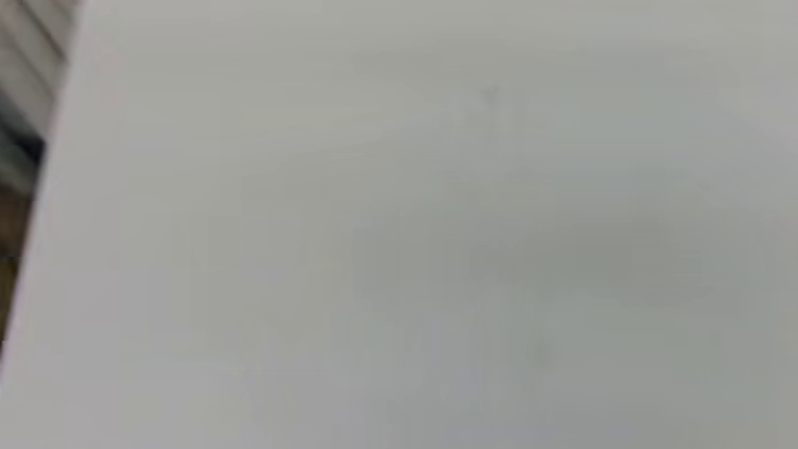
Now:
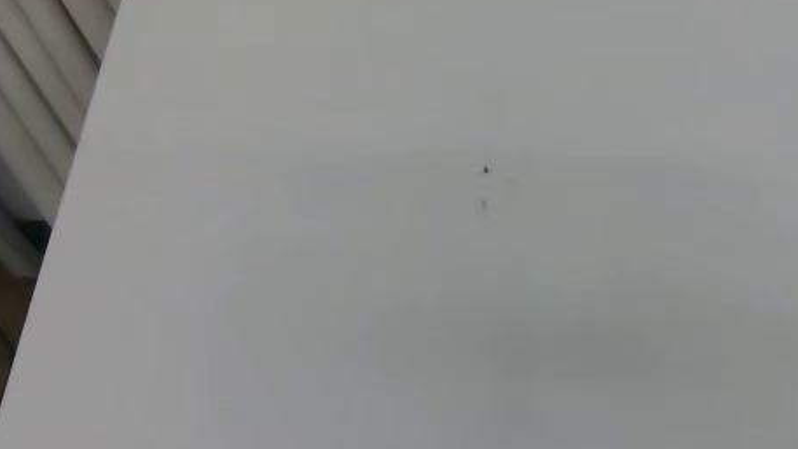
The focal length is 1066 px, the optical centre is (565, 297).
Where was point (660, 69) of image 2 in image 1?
out of view
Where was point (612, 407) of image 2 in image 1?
[619, 346]
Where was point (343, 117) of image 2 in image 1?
[338, 44]
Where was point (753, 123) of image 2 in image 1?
[766, 45]
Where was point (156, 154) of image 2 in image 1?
[146, 85]
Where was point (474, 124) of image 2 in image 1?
[474, 50]
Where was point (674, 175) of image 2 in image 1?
[684, 102]
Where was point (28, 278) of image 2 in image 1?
[28, 195]
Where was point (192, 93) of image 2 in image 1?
[182, 19]
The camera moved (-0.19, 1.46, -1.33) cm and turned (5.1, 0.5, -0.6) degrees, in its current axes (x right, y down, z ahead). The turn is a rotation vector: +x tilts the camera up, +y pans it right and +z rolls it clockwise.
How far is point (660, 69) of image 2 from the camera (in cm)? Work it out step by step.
Match in image 1: out of view, so can't triangulate
Depth by eye ≈ 59.0 cm
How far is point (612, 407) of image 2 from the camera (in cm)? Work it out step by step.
Match in image 1: (619, 346)
Lens distortion: small
With the camera's turn undone = (619, 346) rotated by (-5.1, -0.5, 0.6) degrees = (609, 442)
Shift in y = 442 - 407 = 35 px
Pixels from centre = 442 - 297 = 145 px
Depth = (focal length * move down - pixels from centre * move ahead) / shift = (1066 * 1.46 - 145 * (-1.33)) / 35 = (1556.36 - (-192.85)) / 35 = 1749.21 / 35 = 50.0 cm
